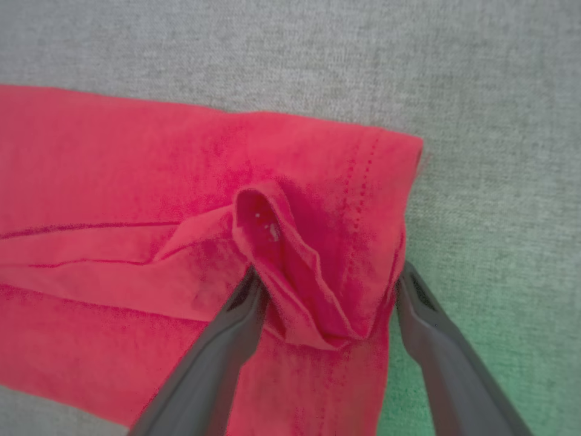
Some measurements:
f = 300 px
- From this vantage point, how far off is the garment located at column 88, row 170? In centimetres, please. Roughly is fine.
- 13 centimetres.
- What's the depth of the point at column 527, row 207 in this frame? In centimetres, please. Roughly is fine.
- 9 centimetres.
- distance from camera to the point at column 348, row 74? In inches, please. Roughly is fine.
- 4 inches.
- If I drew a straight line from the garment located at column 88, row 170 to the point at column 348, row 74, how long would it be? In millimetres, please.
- 107 millimetres.
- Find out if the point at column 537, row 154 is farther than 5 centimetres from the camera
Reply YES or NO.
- YES.
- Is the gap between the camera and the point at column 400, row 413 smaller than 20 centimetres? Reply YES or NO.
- YES.
